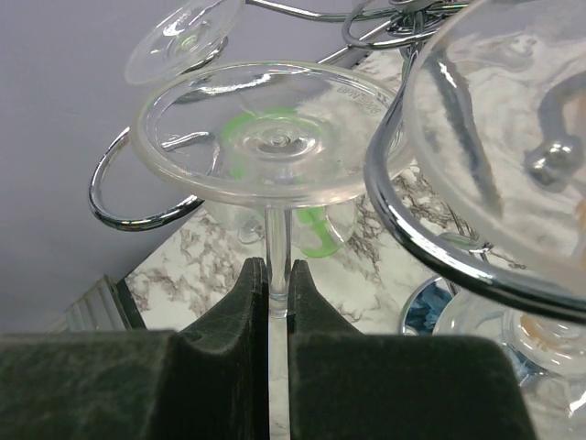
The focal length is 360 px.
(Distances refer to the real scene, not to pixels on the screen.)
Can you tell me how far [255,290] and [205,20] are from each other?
0.14 metres

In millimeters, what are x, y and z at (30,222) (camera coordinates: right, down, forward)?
(-423, -1, 566)

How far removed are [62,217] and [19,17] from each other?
28.9 cm

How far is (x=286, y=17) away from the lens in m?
0.68

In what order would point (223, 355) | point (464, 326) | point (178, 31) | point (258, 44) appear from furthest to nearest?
1. point (258, 44)
2. point (464, 326)
3. point (178, 31)
4. point (223, 355)

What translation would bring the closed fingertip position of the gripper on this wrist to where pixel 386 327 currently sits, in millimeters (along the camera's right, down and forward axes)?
(105, 95, 240)

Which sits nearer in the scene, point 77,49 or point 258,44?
point 77,49

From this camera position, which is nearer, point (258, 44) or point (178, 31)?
point (178, 31)

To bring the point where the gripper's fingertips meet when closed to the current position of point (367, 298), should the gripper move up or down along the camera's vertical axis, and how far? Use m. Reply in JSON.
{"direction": "down", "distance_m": 0.069}

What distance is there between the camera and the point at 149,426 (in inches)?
1.39

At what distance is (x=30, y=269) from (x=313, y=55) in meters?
0.66

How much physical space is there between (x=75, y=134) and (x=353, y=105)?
58.7 centimetres

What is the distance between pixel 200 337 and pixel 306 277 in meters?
0.05

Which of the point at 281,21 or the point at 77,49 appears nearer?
the point at 77,49

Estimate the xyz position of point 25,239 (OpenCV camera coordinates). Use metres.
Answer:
(-0.437, 0.028, 0.572)

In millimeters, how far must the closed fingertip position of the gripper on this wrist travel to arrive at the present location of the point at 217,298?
400

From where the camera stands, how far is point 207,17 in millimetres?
173

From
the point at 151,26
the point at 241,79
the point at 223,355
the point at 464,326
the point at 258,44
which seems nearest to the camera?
the point at 223,355

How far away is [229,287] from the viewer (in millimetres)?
526

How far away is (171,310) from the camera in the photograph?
54.8 centimetres

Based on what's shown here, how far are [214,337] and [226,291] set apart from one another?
1.529 ft

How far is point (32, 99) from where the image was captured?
50.3 cm

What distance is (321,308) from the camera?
91 millimetres

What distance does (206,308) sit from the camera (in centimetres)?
52.0

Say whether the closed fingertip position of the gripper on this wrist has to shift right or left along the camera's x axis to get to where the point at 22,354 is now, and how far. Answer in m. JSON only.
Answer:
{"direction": "left", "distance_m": 0.019}

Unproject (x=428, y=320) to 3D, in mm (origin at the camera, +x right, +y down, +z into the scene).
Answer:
(132, 98, 358)

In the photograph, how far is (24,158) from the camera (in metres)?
0.53
